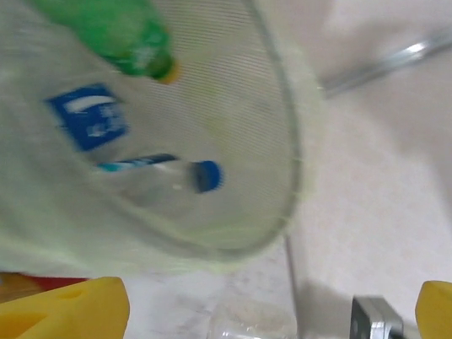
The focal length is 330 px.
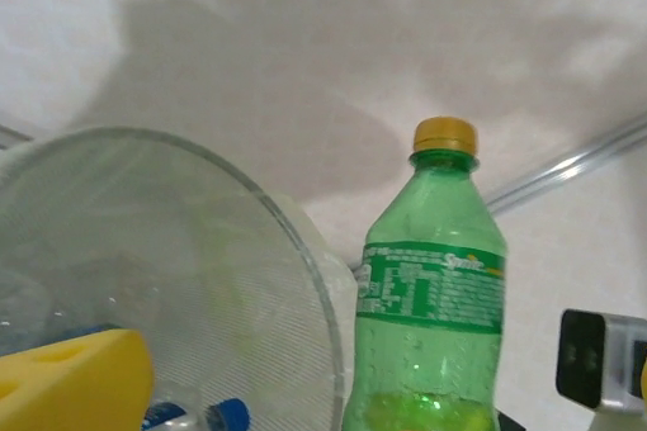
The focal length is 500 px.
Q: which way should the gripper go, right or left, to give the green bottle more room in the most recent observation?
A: left
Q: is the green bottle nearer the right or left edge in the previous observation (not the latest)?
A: left
